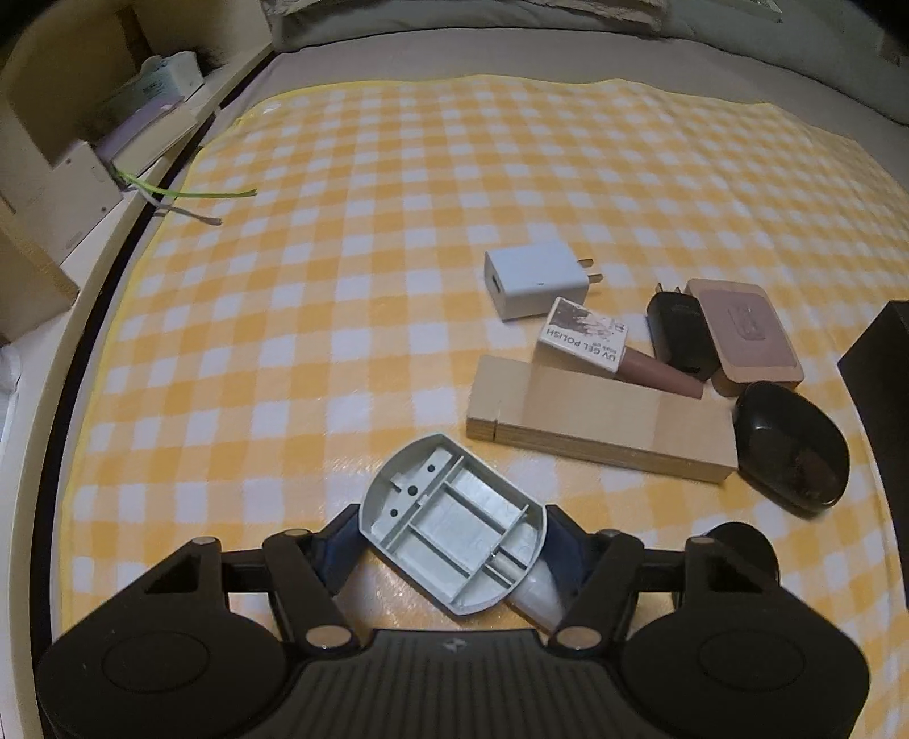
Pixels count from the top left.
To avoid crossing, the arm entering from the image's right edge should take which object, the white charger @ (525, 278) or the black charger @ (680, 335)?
the black charger
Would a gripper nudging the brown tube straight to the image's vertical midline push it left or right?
left
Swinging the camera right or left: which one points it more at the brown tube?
right
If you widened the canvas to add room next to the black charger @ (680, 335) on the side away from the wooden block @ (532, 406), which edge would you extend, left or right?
right
